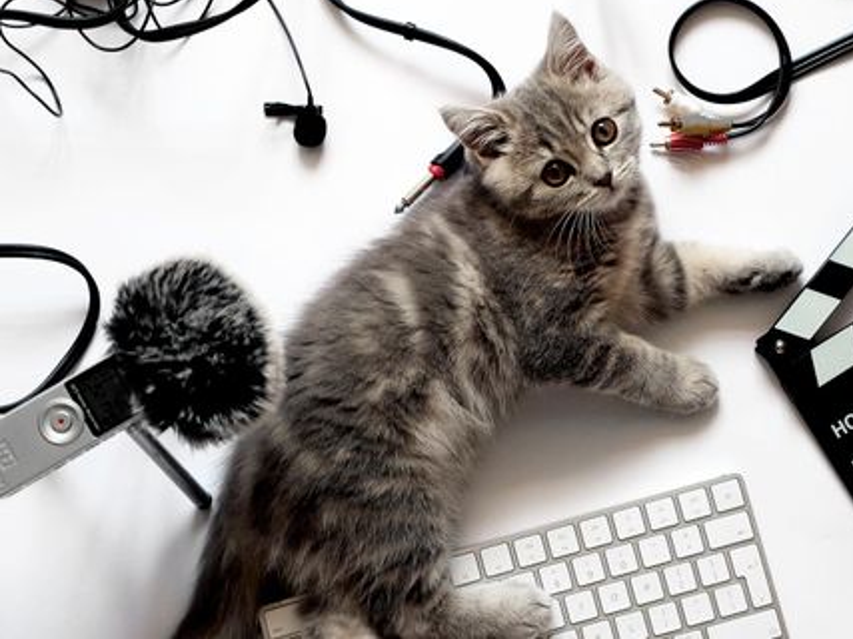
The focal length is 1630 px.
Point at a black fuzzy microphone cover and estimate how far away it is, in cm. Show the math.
Pixel: (192, 350)
Opposite edges: (144, 274), (240, 428)
Size in the image = sqrt((240 - 144)^2 + (428 - 274)^2) = 181 px
True size: about 8.5 cm
Distance from the camera = focal length * true size / size in the image = 1630 * 8.5 / 181 = 76.5 cm
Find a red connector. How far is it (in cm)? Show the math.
Pixel: (690, 142)
Opposite edges: (652, 146), (728, 138)
Size in the image = sqrt((728 - 652)^2 + (146 - 138)^2) = 76 px
True size: about 4.3 cm
Distance from the camera = focal length * true size / size in the image = 1630 * 4.3 / 76 = 92.2 cm
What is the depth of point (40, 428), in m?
0.763
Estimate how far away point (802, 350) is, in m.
0.907
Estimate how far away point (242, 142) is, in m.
0.938
